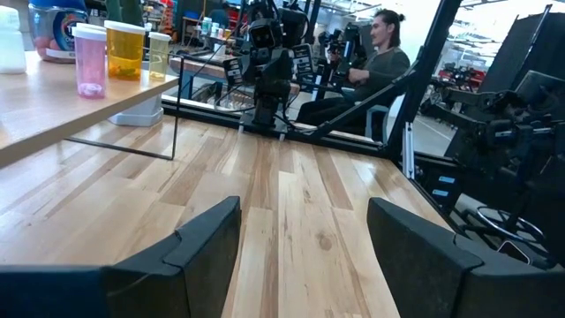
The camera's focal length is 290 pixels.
[INFO] the point at (416, 190) depth value: 63.6 cm
[INFO] straight-line distance the point at (541, 31) to the point at (100, 46): 322.7 cm
[INFO] the point at (416, 190) ↔ the point at (464, 206) distance: 250.6 cm
